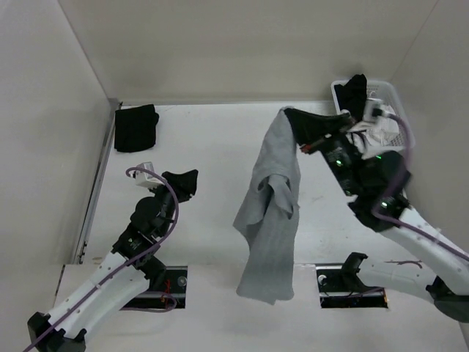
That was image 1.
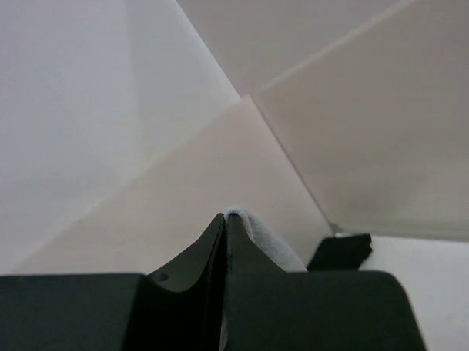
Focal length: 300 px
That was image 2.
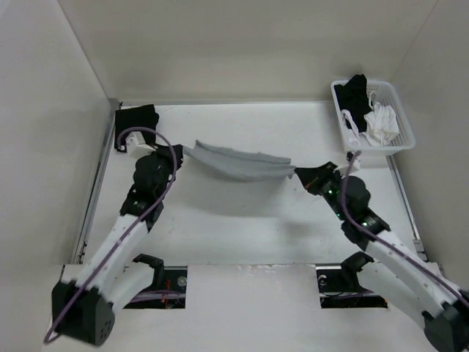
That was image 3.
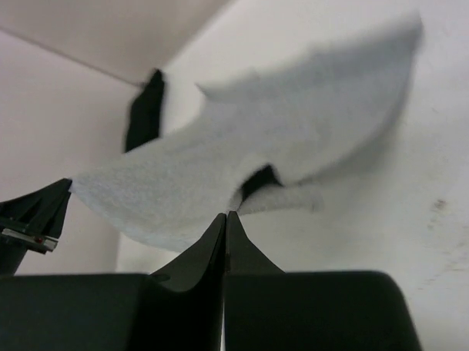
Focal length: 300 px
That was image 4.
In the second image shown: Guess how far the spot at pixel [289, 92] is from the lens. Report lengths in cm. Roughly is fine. About 81 cm
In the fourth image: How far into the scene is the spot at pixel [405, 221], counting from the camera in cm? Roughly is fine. About 26 cm
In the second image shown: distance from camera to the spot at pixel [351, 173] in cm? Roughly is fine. About 85 cm
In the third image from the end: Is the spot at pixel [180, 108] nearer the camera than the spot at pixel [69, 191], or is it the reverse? The spot at pixel [69, 191]
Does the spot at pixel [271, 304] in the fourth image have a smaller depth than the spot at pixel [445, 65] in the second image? Yes
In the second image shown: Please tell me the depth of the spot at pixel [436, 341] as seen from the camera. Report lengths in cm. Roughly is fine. About 54 cm
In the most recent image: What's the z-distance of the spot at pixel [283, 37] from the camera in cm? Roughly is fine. About 45 cm
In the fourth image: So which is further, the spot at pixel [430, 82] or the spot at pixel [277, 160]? The spot at pixel [277, 160]
